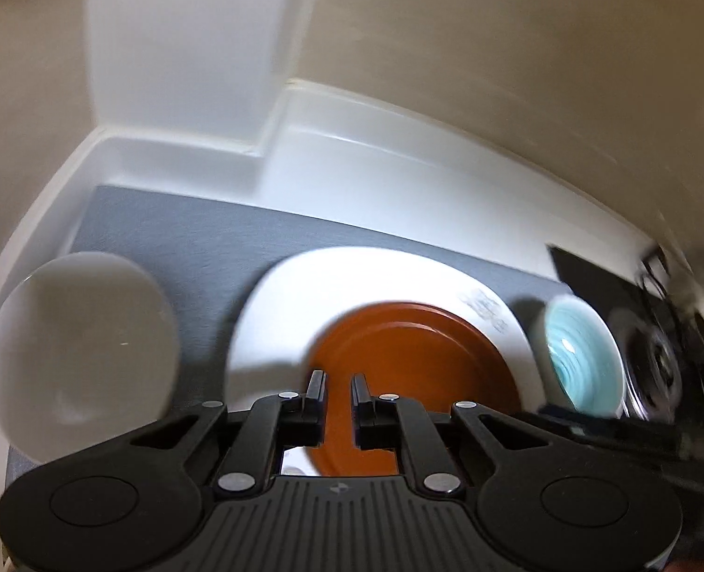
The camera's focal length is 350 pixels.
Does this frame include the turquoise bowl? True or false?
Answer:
True
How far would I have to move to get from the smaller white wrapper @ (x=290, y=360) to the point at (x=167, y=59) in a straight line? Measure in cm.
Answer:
No smaller white wrapper in view, so I can't say.
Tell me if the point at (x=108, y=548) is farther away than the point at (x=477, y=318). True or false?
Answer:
False
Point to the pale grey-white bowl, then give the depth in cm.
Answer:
(x=78, y=341), 15.2 cm
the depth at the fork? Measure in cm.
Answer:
I can't see the fork here.
